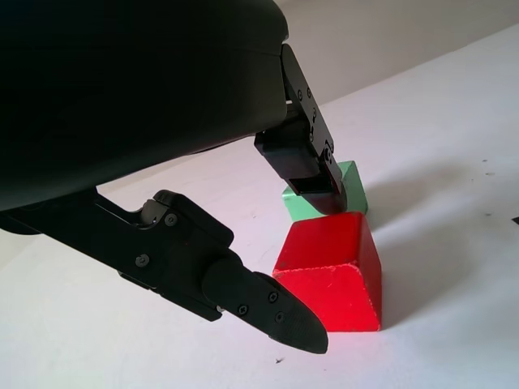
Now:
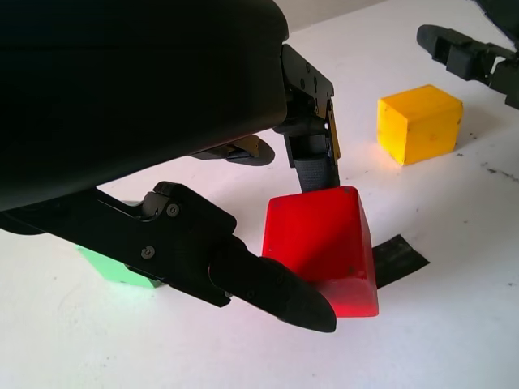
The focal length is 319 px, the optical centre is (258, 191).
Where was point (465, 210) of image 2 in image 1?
out of view
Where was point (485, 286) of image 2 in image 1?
out of view
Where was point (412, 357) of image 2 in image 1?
out of view
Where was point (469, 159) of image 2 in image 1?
out of view
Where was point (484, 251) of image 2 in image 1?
out of view
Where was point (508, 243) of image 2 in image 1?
out of view
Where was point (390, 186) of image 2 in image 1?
out of view
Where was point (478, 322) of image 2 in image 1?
out of view
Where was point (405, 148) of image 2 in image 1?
out of view
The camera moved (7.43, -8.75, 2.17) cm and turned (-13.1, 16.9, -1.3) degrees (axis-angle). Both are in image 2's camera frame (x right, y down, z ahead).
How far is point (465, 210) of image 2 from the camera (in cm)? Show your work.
In image 1: out of view, so can't triangulate
Depth ≈ 22.3 cm
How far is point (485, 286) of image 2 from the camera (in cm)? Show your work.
In image 1: out of view, so can't triangulate
Depth ≈ 18.5 cm
